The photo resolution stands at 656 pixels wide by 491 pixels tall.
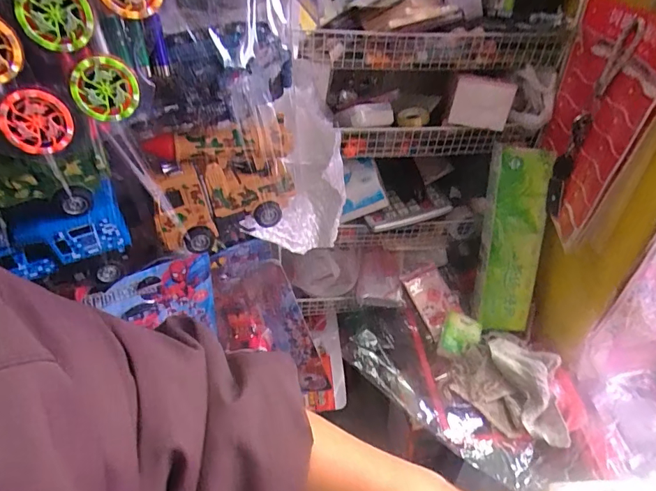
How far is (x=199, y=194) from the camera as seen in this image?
1.378ft

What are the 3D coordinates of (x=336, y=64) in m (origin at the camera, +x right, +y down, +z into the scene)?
(0.011, -0.224, 0.539)

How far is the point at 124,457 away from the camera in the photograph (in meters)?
0.20

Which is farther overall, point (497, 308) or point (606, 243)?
point (497, 308)

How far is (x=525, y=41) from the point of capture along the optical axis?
556 millimetres

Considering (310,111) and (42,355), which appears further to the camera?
(310,111)

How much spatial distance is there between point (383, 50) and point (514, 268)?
35.4 cm

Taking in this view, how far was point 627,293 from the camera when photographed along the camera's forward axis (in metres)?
0.52

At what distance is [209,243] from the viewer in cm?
44.8

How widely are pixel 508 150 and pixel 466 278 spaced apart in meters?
0.24

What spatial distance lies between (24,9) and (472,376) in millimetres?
601

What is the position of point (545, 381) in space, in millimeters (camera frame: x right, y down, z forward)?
(276, 172, 552)

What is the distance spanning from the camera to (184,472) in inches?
9.74

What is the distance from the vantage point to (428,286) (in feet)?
2.31

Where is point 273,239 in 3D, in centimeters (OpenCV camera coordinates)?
(-6.9, -0.7, 54.7)

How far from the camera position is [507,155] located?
58.8cm

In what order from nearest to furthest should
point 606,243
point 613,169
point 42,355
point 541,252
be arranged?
1. point 42,355
2. point 613,169
3. point 606,243
4. point 541,252

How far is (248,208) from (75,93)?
195mm

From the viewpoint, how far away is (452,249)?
0.73 m

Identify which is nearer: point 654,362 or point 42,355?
point 42,355

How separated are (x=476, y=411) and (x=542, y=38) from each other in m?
0.49

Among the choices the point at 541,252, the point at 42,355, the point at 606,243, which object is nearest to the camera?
the point at 42,355

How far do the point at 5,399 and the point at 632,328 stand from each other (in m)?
0.66
